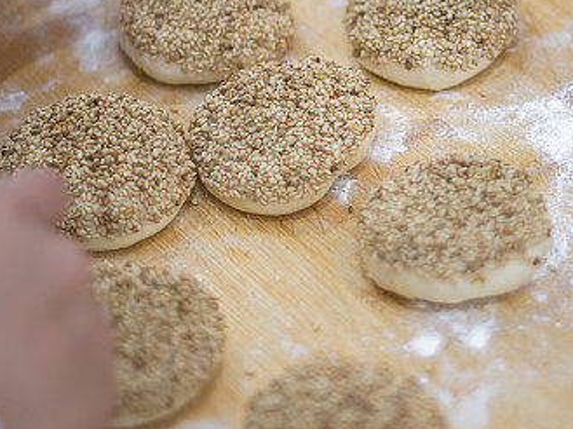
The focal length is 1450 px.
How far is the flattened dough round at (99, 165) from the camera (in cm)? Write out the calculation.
Edge pixels: (2, 168), (196, 170)
Real size ≈ 7.5 cm
Size in pixels = sqrt((196 - 2)^2 + (170 - 168)^2) = 194 px
Depth = focal length * real size / size in pixels = 1450 * 7.5 / 194 = 56.1 cm
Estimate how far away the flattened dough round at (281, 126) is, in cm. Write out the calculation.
Edge pixels: (186, 135), (374, 135)
Real size ≈ 7.4 cm
Size in pixels = 374 - 186 = 188 px
Depth = focal length * real size / size in pixels = 1450 * 7.4 / 188 = 57.1 cm
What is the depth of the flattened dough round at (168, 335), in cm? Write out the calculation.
Edge pixels: (129, 261), (129, 428)
Real size ≈ 5.9 cm
Size in pixels = 428 - 261 = 167 px
Depth = focal length * real size / size in pixels = 1450 * 5.9 / 167 = 51.2 cm
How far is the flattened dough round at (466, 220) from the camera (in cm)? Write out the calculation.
Edge pixels: (358, 229), (551, 229)
Real size ≈ 7.0 cm
Size in pixels = 551 - 358 = 193 px
Depth = focal length * real size / size in pixels = 1450 * 7.0 / 193 = 52.6 cm
